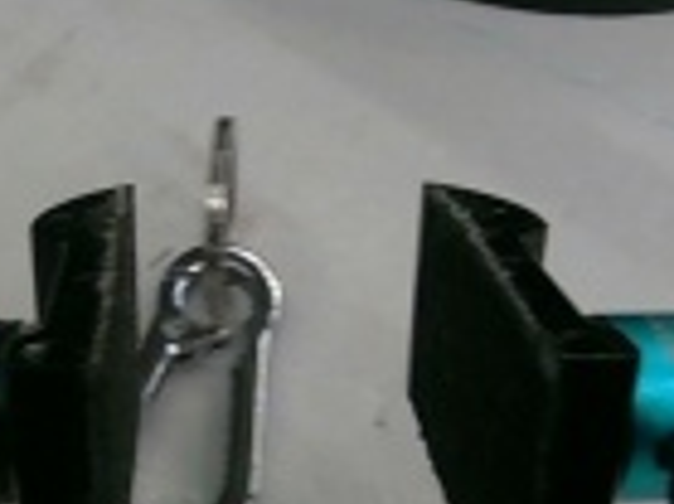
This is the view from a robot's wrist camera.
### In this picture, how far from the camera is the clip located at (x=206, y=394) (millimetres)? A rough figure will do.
That's 151 mm.

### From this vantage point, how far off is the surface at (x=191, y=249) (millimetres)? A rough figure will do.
Close to 163 mm.

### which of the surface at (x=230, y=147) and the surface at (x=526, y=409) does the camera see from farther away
The surface at (x=230, y=147) is the more distant one.

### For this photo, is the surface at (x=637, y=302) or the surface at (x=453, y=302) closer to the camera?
Closer: the surface at (x=453, y=302)

